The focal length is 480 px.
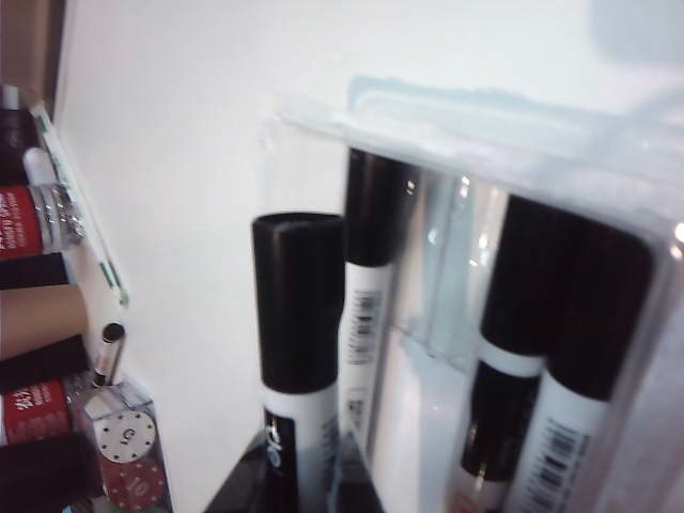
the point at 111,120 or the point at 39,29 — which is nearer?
the point at 111,120

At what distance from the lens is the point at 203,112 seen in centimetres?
22.3

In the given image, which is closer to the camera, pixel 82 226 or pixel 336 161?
pixel 336 161

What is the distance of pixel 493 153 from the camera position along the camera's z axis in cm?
10.8

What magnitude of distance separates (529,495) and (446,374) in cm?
3.6

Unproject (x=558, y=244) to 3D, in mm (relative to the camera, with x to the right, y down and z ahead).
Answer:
(37, -2, 87)

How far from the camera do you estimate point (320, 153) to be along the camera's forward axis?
16.0 cm

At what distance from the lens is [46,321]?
1.597ft

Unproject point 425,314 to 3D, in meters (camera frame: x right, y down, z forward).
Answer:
(0.021, 0.016, 0.131)

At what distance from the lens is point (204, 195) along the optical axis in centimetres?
23.7

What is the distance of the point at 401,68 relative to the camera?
5.03 inches

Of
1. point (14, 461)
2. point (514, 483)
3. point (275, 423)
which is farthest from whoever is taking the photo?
point (14, 461)

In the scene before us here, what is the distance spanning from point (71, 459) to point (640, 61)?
1.612 feet

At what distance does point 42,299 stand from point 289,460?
509 mm

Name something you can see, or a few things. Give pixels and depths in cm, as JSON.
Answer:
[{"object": "marker", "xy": [299, 321], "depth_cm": 7.2}, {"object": "dotted container", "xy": [124, 437], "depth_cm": 35.7}]

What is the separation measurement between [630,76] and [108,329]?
41.6 centimetres

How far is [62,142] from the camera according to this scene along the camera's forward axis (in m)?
0.474

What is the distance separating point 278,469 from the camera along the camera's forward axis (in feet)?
0.270
